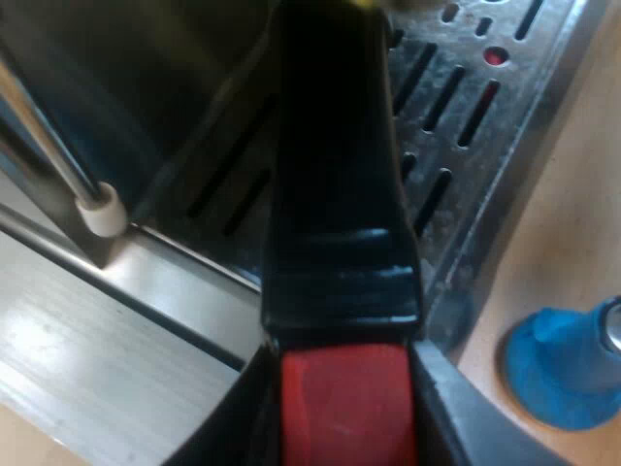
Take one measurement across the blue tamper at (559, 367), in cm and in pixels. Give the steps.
Actual size ≈ 4.9 cm
Endpoints: (559, 309), (559, 428)
Size in the image = 428 − 309 = 119 px
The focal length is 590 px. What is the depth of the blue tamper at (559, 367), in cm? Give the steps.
Depth = focal length × actual size ÷ size in the image = 590 × 4.9 ÷ 119 = 24.3 cm
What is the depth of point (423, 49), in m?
0.260
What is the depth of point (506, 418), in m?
0.085
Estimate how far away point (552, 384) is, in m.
0.240
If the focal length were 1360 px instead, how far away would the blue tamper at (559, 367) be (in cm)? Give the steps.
Depth = focal length × actual size ÷ size in the image = 1360 × 4.9 ÷ 119 = 56.0 cm
